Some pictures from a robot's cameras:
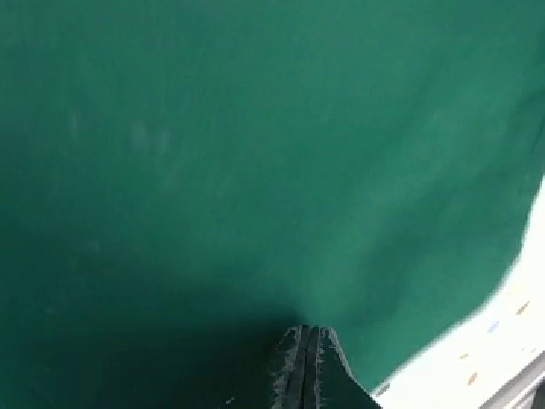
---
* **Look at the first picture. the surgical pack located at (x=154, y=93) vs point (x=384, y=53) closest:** The surgical pack located at (x=154, y=93)
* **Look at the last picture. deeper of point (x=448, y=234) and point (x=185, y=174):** Point (x=448, y=234)
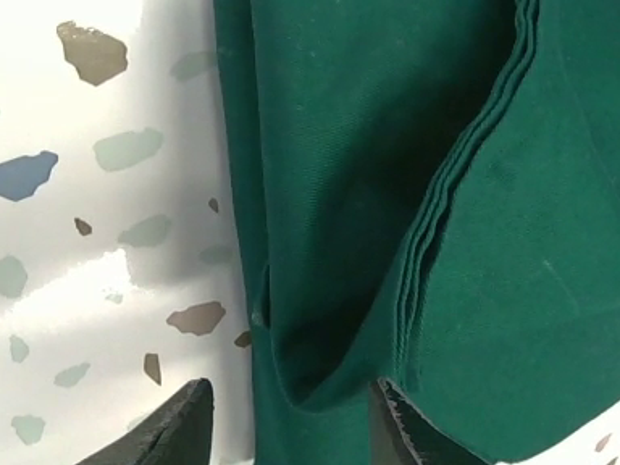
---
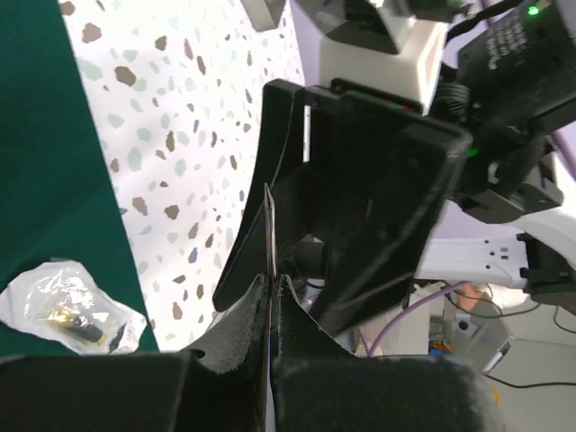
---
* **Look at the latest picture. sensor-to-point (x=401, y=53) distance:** 14 centimetres
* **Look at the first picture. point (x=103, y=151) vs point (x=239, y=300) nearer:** Point (x=103, y=151)
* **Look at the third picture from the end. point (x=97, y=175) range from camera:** 11 centimetres
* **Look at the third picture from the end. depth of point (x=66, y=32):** 10 centimetres
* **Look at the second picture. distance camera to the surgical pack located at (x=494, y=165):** 18 centimetres
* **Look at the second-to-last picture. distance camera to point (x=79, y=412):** 19 centimetres
